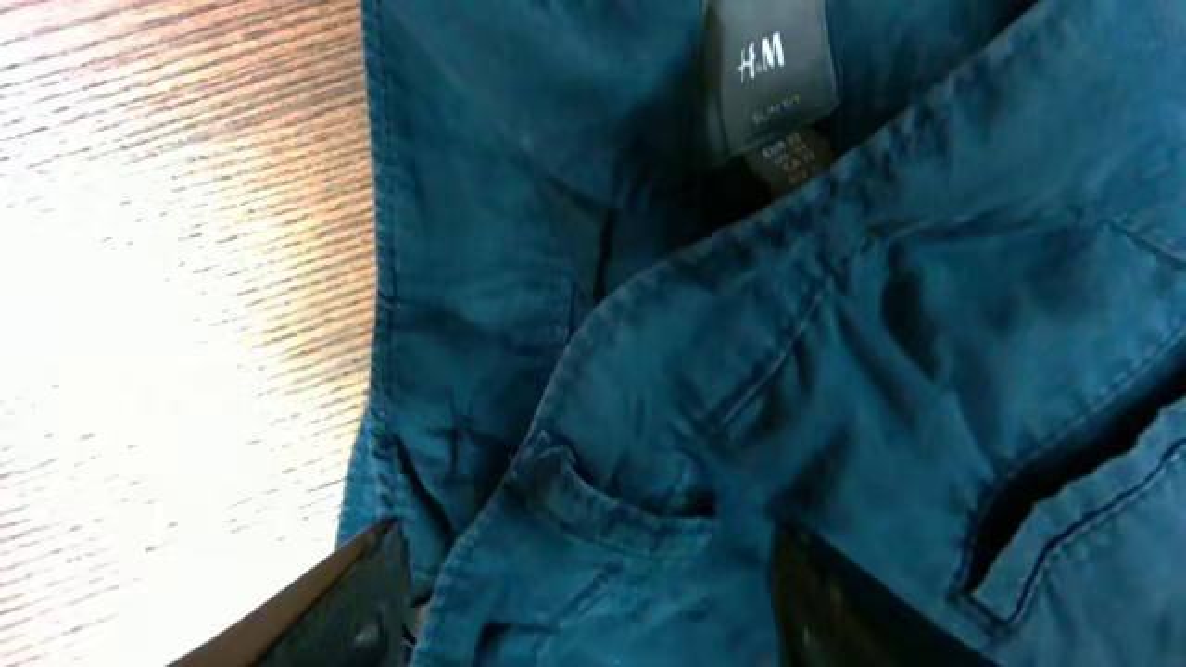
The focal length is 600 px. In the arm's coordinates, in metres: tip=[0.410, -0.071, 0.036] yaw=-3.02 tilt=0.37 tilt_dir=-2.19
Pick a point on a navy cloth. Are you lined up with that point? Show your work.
Navy cloth: at (871, 367)
Where the gripper would land: (569, 507)
Error right in the image ≈ 0.060 m
Error up in the image ≈ 0.023 m
Image right, in the arm's axes = (cos(yaw), sin(yaw)) = (cos(-3.02), sin(-3.02)) = (-0.993, -0.121)
Image up, in the arm's axes = (-sin(yaw), cos(yaw)) = (0.121, -0.993)
Move = error right · image right + error up · image up = 0.060 · (-0.993, -0.121) + 0.023 · (0.121, -0.993) = (-0.057, -0.030) m
Target = tip + move = (0.410, -0.071) + (-0.057, -0.030) = (0.353, -0.101) m
Distance to move = √((-0.057)² + (-0.030)²) = 0.064 m
Lined up (within 0.02 m)? 0.064 ≥ 0.02, so no
